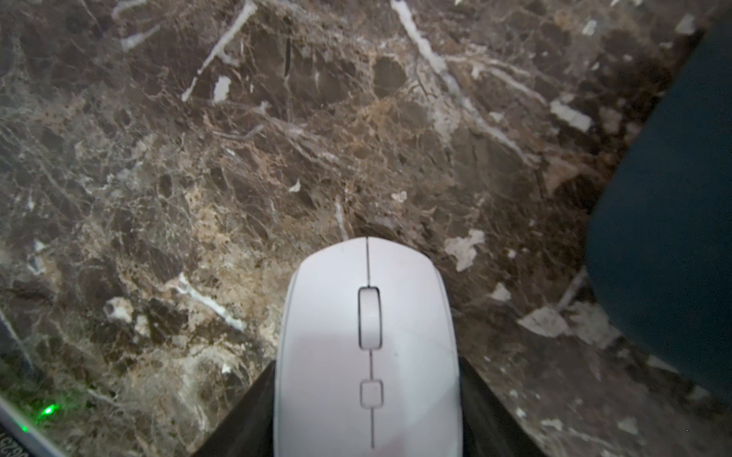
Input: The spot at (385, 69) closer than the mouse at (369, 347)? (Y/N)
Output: N.
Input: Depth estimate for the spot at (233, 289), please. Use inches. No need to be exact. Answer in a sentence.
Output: The spot at (233, 289) appears at a camera distance of 5 inches.
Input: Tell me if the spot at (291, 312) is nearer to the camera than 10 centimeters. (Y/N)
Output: Y.
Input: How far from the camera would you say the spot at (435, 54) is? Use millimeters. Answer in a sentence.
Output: In this image, the depth of the spot at (435, 54) is roughly 117 millimeters.
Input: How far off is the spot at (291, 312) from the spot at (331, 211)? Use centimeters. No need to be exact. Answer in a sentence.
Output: The actual distance between the spot at (331, 211) and the spot at (291, 312) is close to 5 centimeters.
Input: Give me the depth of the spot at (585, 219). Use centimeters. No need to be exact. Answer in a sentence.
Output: The spot at (585, 219) appears at a camera distance of 11 centimeters.
